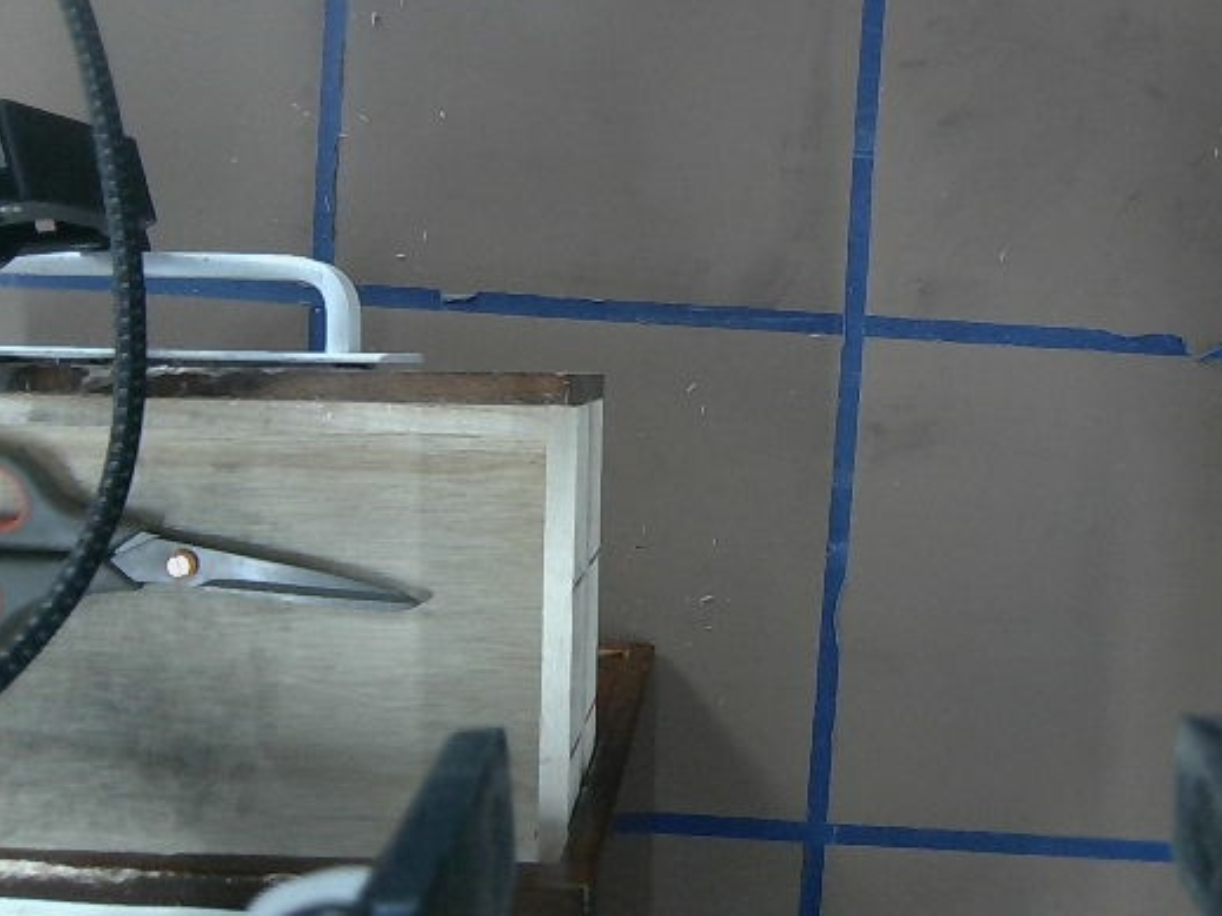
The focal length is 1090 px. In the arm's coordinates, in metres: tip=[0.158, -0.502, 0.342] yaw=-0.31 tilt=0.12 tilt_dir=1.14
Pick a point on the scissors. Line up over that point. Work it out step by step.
Scissors: at (38, 526)
Going straight down, the gripper lands at: (776, 493)
Error right in the picture: about -0.253 m
Error up in the picture: about 0.008 m (measured parallel to the ground, though from here the point appears below the landing spot)
Picture right, in the arm's axes = (cos(yaw), sin(yaw)) = (cos(-0.31), sin(-0.31)) = (0.952, -0.305)
Picture up, in the arm's axes = (-sin(yaw), cos(yaw)) = (0.305, 0.952)
Move = error right * picture right + error up * picture up = -0.253 * (0.952, -0.305) + 0.008 * (0.305, 0.952) = (-0.238, 0.085) m
Goal = tip + move = (0.158, -0.502) + (-0.238, 0.085) = (-0.080, -0.417) m
Distance to move = sqrt((-0.238)^2 + 0.085^2) = 0.253 m
Lined up before the move (within 0.02 m)? 0.253 >= 0.02, so no
